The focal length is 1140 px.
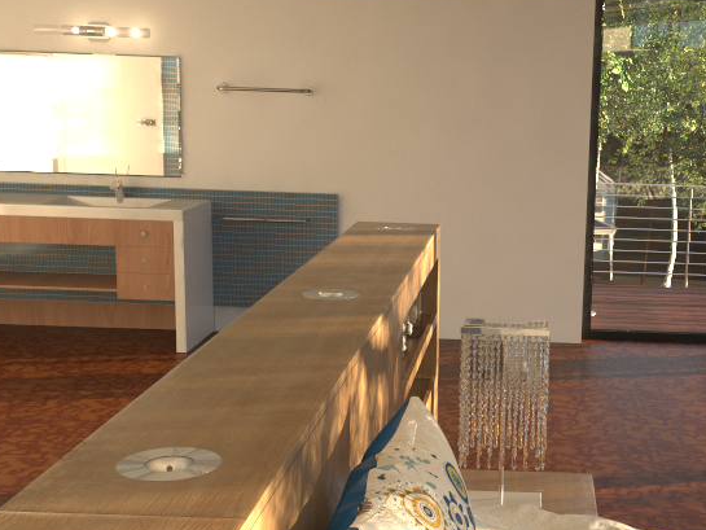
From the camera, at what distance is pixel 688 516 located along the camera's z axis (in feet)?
12.9

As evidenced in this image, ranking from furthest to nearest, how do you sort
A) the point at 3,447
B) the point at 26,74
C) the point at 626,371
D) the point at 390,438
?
the point at 26,74 > the point at 626,371 > the point at 3,447 > the point at 390,438

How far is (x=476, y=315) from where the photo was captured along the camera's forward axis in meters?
6.65

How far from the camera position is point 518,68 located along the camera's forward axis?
6386 mm

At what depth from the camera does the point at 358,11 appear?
6482mm

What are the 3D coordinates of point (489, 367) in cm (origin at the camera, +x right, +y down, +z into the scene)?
(37, 28, 310)

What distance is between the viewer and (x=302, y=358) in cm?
224

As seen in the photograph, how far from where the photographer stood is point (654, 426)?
16.3 feet

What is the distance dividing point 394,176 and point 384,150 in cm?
16

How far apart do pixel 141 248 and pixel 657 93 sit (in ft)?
9.72

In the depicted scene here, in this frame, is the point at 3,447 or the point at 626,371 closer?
the point at 3,447

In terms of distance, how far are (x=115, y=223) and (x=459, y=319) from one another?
1.95 meters

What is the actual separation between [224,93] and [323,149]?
62 centimetres

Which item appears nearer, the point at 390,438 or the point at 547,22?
the point at 390,438

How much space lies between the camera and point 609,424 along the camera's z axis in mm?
5014

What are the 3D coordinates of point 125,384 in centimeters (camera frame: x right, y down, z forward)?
(-108, 58, 576)

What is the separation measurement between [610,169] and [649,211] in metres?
0.34

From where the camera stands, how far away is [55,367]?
20.0ft

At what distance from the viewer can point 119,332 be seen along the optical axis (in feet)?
22.6

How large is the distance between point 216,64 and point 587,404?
2892 millimetres

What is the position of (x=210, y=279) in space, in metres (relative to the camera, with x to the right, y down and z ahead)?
(-0.80, 0.08, 6.79)

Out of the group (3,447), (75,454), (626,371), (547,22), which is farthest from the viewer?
(547,22)

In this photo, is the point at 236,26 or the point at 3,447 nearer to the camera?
the point at 3,447
